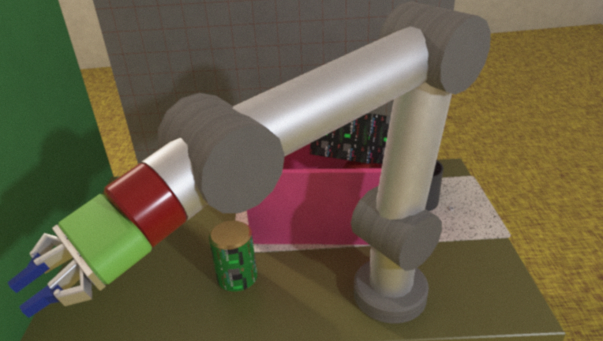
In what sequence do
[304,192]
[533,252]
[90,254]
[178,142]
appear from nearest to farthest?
[90,254] → [178,142] → [304,192] → [533,252]

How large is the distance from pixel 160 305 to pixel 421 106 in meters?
0.554

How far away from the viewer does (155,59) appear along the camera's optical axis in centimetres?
125.9

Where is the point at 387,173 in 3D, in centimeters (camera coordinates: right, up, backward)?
(12.2, -0.4, -67.1)

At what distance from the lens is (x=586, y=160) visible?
2.369 meters

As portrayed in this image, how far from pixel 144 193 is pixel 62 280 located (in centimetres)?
9.9

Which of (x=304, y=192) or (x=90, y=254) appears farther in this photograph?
(x=304, y=192)

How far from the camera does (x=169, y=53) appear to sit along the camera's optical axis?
1251 mm

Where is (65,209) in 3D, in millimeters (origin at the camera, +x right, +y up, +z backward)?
(-475, -78, -939)

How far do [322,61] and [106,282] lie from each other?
985 millimetres

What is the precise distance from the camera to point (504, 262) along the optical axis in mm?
874

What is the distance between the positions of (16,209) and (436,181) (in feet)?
2.542

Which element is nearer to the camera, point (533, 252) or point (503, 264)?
point (503, 264)

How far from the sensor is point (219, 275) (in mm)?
824

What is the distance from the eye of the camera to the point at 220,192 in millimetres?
449

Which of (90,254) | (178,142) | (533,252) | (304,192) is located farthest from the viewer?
(533,252)

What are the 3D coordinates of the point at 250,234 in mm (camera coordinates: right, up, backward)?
(-87, -110, -805)

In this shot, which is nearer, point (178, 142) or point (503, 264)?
point (178, 142)

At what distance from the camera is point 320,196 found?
2.851 ft

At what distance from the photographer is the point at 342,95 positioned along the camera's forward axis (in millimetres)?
511

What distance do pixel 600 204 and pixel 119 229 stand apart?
221.8cm

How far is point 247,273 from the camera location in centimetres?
82.3
